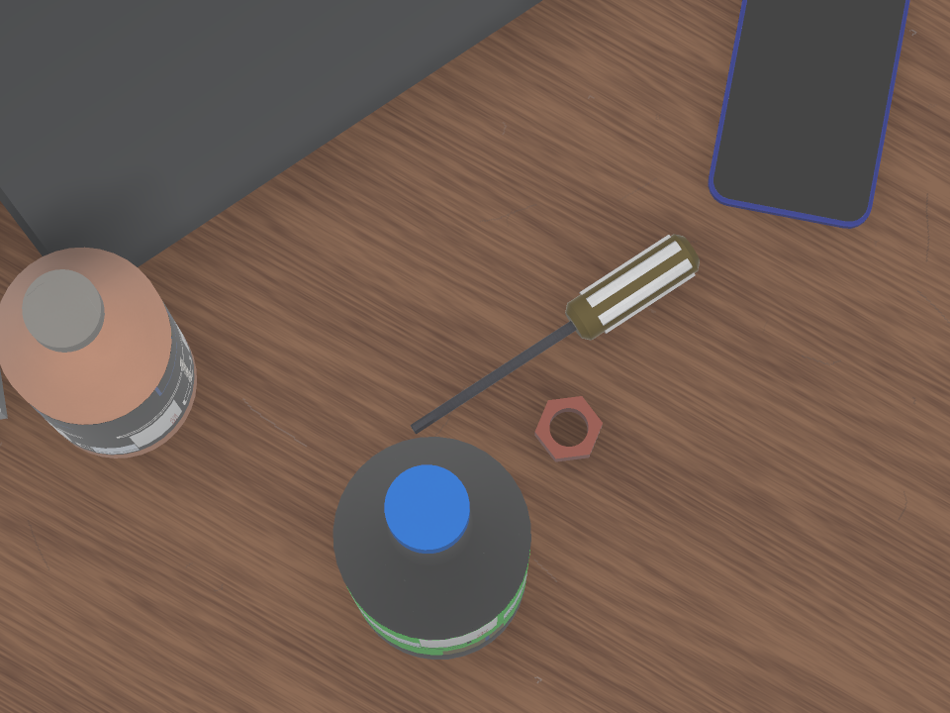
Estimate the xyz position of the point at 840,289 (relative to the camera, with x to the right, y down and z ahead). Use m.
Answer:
(0.160, -0.029, 1.576)

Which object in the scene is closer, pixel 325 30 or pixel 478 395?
pixel 325 30

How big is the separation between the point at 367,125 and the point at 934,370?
27.1cm

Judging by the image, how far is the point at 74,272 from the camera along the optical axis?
136.4 cm

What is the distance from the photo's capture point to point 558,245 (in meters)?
1.580

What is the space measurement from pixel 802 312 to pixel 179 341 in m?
0.280

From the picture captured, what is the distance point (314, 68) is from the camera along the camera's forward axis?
4.725 feet

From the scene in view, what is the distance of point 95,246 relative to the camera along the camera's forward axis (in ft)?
4.882

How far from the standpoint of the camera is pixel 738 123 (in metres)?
1.578

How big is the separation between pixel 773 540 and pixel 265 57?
34.2 cm

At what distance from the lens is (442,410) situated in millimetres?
1557

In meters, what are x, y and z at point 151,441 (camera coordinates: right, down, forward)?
(-0.139, 0.036, 1.543)

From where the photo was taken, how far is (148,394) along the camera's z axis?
56.69 inches

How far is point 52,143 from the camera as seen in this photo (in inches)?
50.85

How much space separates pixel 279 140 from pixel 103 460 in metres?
0.165

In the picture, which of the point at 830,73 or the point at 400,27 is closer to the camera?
the point at 400,27

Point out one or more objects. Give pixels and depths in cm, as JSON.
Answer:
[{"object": "nut", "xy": [574, 407], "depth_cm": 155.6}]
